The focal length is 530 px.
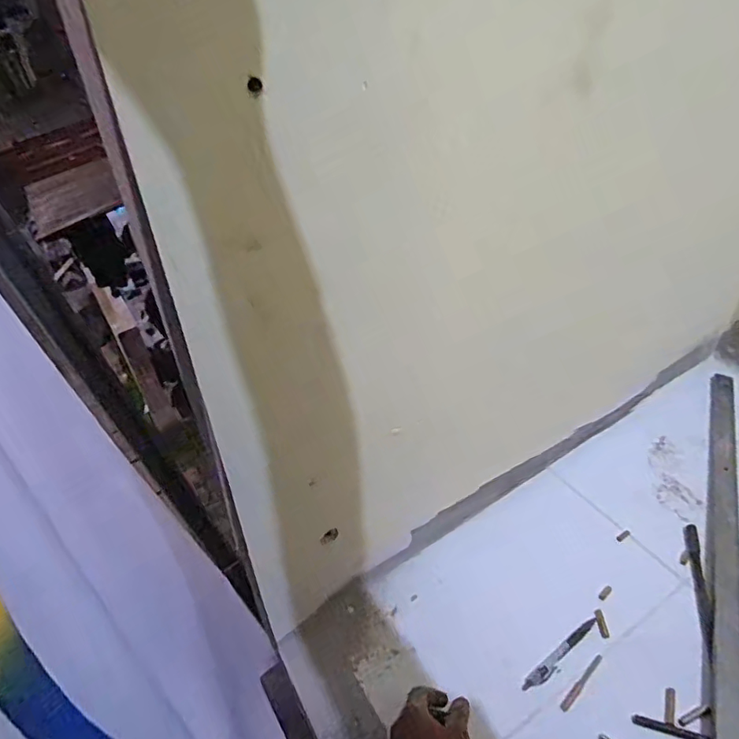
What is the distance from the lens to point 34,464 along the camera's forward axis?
1.836 ft

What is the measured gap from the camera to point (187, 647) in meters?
0.892

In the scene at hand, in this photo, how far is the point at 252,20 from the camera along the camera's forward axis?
0.326 meters

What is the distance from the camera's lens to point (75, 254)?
516 millimetres

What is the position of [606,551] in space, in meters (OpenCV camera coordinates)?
(0.369, 0.283, 0.823)

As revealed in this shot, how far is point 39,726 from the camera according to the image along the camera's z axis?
581mm

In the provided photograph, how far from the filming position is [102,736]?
2.122ft

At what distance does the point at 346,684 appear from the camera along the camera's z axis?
684 millimetres

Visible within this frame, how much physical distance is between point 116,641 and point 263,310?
1.743ft

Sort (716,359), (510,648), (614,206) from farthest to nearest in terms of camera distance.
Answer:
(716,359) → (614,206) → (510,648)

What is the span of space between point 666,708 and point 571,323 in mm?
579

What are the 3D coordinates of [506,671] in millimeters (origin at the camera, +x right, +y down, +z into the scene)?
(179, 393, 688)

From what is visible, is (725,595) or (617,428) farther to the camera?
(617,428)

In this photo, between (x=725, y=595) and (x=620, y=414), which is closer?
(x=725, y=595)

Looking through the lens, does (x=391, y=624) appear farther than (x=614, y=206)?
No

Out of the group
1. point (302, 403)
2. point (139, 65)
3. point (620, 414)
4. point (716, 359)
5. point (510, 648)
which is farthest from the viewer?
point (716, 359)

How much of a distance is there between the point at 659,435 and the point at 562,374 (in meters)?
0.231

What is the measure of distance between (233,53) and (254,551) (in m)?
0.474

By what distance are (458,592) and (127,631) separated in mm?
459

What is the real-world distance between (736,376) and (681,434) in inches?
9.83

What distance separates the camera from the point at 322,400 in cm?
52.3

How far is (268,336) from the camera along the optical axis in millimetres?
454

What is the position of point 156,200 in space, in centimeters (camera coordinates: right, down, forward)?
(-14.0, -11.1, 34.7)
